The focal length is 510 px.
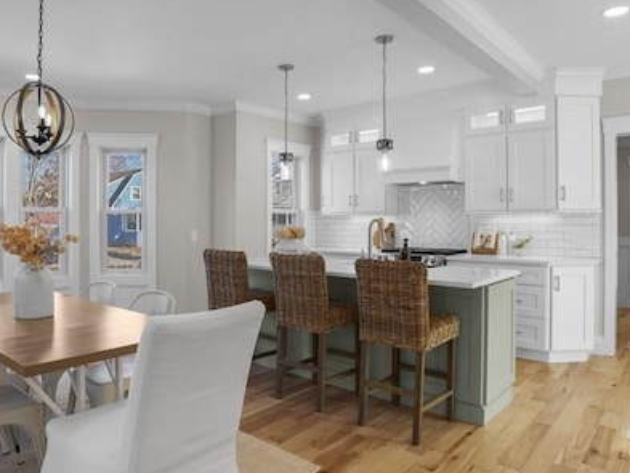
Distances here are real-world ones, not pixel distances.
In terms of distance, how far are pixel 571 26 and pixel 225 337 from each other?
3470 mm

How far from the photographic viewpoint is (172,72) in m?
4.57

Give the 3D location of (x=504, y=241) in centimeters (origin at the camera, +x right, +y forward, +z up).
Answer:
(198, 558, -4)

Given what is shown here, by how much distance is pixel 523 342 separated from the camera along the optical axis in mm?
4949

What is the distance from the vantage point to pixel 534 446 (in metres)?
3.08

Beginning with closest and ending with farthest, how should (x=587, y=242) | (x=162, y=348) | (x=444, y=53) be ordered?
(x=162, y=348) < (x=444, y=53) < (x=587, y=242)

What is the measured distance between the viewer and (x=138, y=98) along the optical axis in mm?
5520

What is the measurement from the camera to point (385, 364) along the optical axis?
3.65 metres

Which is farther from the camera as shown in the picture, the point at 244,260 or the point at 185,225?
the point at 185,225

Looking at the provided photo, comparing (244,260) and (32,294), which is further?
(244,260)

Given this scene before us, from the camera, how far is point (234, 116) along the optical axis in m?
5.79

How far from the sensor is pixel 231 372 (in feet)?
6.00

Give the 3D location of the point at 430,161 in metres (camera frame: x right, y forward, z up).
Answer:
(1.26, 5.75, 0.85)

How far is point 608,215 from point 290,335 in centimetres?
321

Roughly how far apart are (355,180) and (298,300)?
3330mm

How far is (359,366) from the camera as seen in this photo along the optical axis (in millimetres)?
3633

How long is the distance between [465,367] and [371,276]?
91 cm

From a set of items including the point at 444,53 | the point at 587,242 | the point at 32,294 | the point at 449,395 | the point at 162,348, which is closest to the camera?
the point at 162,348

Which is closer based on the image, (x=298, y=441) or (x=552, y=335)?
(x=298, y=441)

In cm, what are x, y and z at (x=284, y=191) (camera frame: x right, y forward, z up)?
(-43, 678, 61)

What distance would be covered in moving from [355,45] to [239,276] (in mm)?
2016

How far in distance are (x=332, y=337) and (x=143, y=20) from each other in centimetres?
267

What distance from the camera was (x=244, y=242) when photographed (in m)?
5.95
